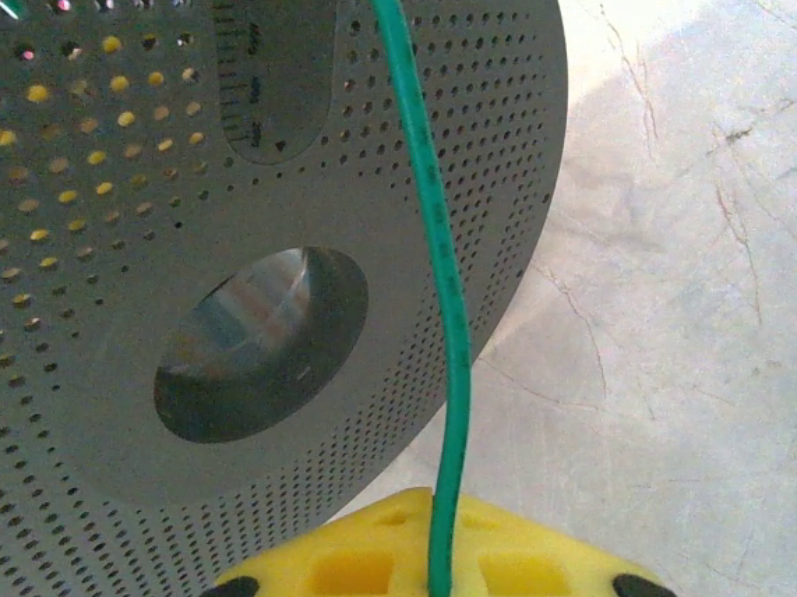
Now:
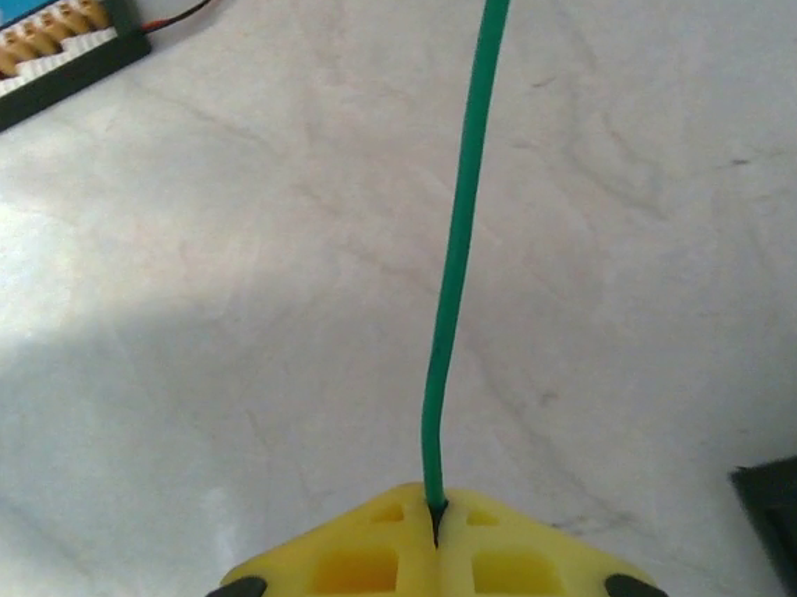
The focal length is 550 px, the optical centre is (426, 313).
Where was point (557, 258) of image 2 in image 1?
[532, 344]
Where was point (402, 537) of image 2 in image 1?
on the gripper
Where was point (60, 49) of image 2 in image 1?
out of view
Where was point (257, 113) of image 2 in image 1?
hidden
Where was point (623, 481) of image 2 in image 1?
out of view
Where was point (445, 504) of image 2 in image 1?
on the gripper
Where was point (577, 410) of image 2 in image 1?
hidden
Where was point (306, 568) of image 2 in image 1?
on the gripper
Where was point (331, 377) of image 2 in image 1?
hidden
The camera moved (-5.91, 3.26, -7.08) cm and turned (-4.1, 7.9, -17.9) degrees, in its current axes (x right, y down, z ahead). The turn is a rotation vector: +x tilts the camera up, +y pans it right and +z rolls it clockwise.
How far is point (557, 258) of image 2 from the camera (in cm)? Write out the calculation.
In image 1: (532, 344)
Lens distortion: small
Without the rotation = (532, 344) rotated by (4.1, -7.9, 17.9) degrees = (448, 324)
Shift in x = 448 - 557 = -109 px
Pixels from centre = 448 - 426 = 22 px
Depth = (focal length * move right - pixels from centre * move ahead) / shift = (550 * (-5.91) - 22 * (-7.08)) / (-109) = (-3250.5 - (-155.76)) / (-109) = -3094.74 / (-109) = 28.4 cm
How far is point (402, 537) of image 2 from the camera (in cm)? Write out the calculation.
In image 1: it moves with the camera, so can't triangulate
Estimated depth ≈ 7.4 cm
